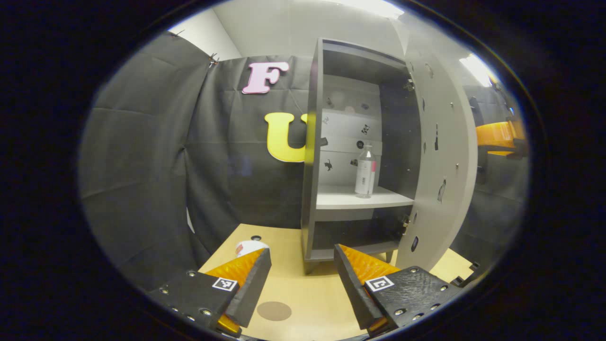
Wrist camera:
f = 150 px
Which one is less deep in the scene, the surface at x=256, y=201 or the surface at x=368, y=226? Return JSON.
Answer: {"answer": "surface at x=368, y=226"}
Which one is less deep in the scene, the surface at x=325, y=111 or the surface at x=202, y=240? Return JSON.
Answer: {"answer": "surface at x=325, y=111"}
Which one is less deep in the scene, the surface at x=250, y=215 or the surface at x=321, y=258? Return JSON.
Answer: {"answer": "surface at x=321, y=258"}
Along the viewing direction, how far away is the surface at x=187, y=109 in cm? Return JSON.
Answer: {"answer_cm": 68.2}
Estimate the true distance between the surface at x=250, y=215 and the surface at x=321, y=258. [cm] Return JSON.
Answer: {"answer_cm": 59.0}
